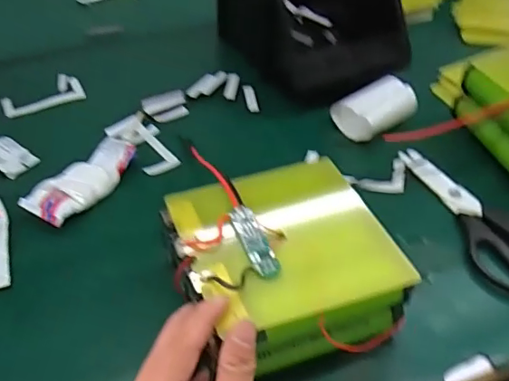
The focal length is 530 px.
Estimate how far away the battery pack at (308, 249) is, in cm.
39.7
